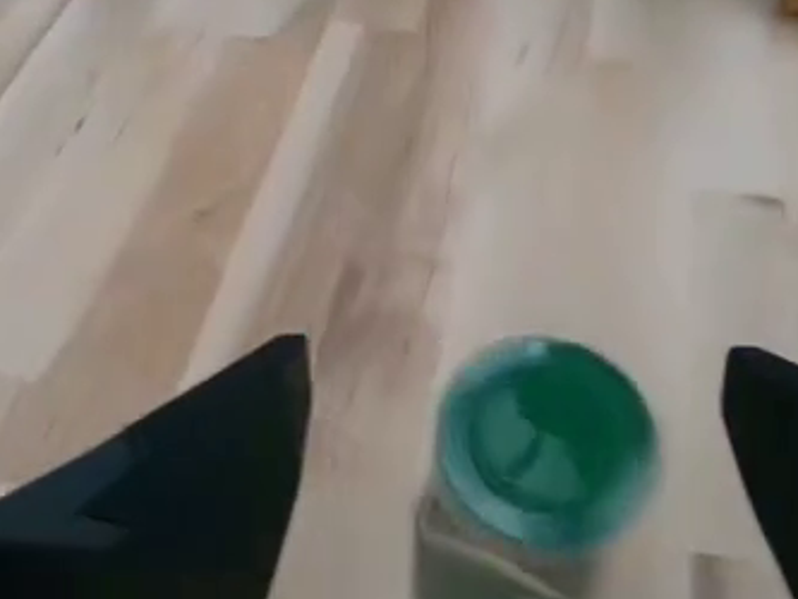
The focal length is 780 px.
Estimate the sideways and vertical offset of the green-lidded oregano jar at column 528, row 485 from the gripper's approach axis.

Aligning the claw with the green-lidded oregano jar at column 528, row 485 in the end effector's frame takes 0.5 centimeters right and 4.1 centimeters down.

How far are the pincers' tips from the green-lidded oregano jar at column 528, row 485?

The straight-line distance between the gripper tips and the green-lidded oregano jar at column 528, row 485 is 5.0 centimeters.

